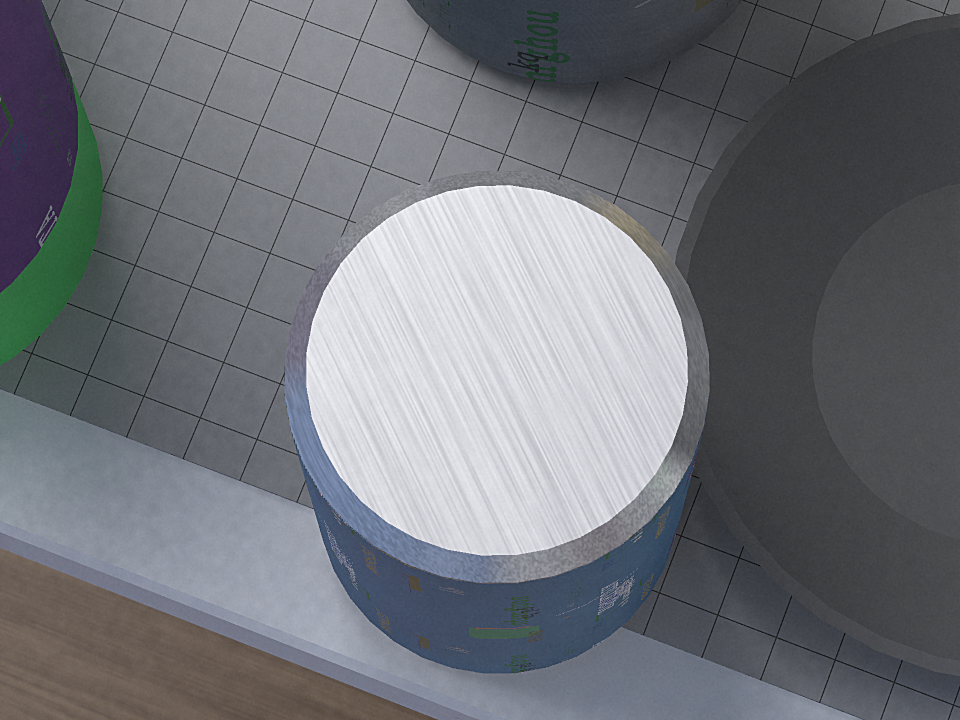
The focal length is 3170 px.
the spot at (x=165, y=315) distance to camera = 66 cm.
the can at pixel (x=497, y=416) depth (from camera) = 54 cm.
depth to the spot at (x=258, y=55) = 68 cm.
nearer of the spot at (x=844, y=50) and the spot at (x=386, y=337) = The spot at (x=386, y=337).
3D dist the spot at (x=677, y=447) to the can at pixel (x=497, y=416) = 3 cm.
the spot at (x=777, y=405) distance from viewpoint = 65 cm.
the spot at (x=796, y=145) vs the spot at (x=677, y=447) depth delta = 11 cm.
